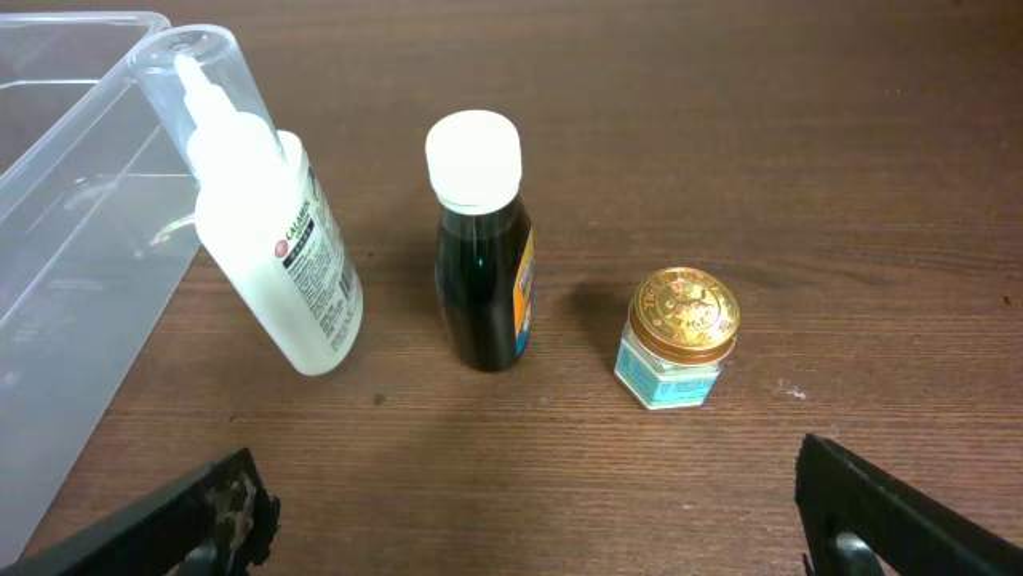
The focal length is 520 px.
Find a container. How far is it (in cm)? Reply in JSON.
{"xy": [676, 346], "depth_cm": 18.6}
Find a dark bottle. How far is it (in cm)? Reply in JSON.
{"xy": [473, 157], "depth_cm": 16.2}
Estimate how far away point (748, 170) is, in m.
0.315
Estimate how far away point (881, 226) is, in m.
0.281
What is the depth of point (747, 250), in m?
0.276
